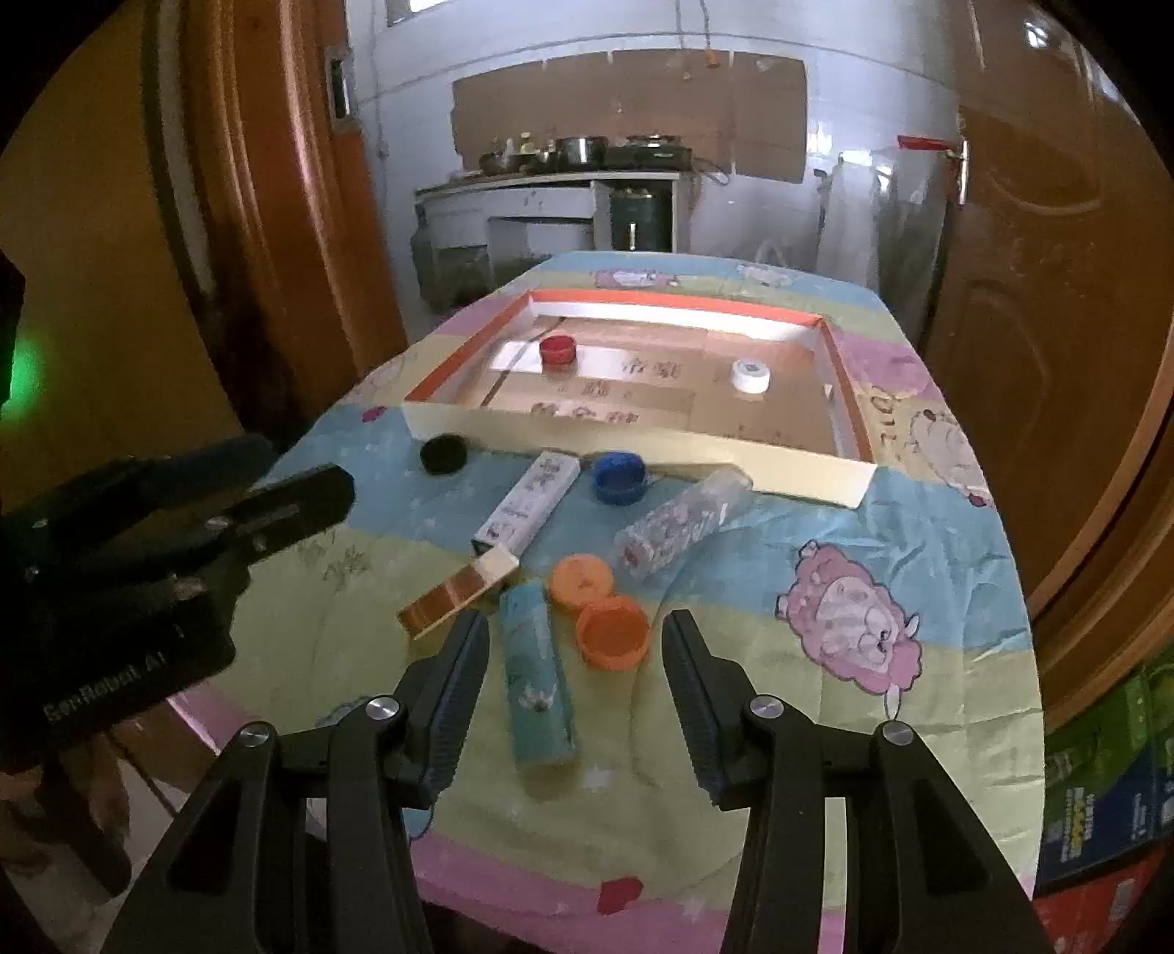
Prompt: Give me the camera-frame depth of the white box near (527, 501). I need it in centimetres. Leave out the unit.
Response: 24.1

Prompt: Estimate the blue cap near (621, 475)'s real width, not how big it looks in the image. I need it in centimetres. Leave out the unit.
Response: 3.1

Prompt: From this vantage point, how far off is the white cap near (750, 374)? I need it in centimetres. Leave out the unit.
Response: 30.4

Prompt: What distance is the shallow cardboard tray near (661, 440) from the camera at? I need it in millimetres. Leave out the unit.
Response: 243

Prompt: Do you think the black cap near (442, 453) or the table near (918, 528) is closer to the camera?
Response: table

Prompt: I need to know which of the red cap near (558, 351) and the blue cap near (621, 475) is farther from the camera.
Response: red cap

